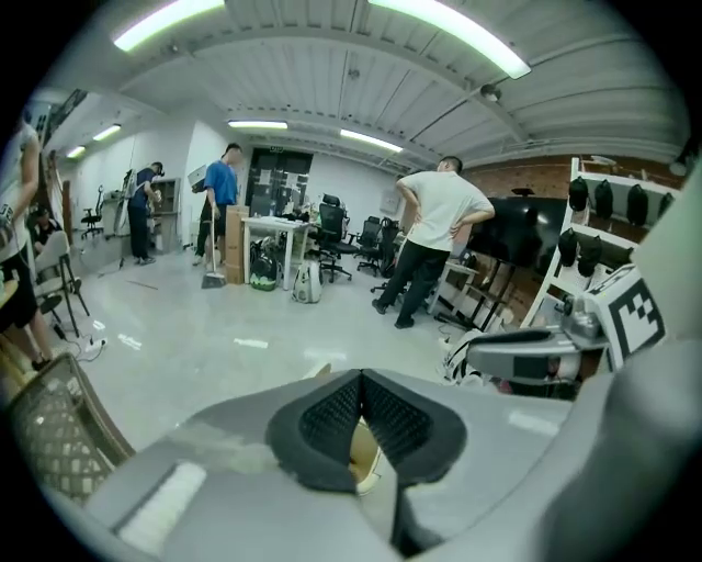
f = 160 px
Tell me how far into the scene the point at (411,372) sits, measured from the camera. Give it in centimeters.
117.0 centimeters

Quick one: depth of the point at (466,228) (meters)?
2.360 meters

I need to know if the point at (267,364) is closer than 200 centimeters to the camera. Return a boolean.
True

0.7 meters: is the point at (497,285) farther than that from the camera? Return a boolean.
True

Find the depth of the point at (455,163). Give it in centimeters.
118.6 centimeters

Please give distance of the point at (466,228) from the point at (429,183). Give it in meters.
1.637 meters

